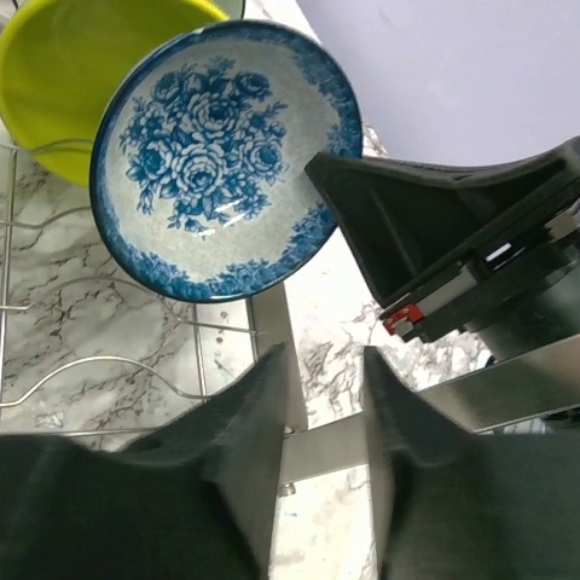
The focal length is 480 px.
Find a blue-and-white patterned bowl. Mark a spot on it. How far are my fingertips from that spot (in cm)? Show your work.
Where the fingertips would meet: at (324, 356), depth ≈ 14.9 cm
Blue-and-white patterned bowl: at (209, 210), depth ≈ 23.2 cm
Forward = object depth - fingertip depth = 23.2 - 14.9 = 8.3 cm
Right of the fingertips ≈ -6.0 cm
Down from the fingertips ≈ -6.1 cm
Distance = √(forward² + right² + down²) = √(8.3² + (-6.0)² + (-6.1)²) = 11.9 cm
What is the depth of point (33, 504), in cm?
3.5
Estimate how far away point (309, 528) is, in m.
0.300
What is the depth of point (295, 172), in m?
0.237
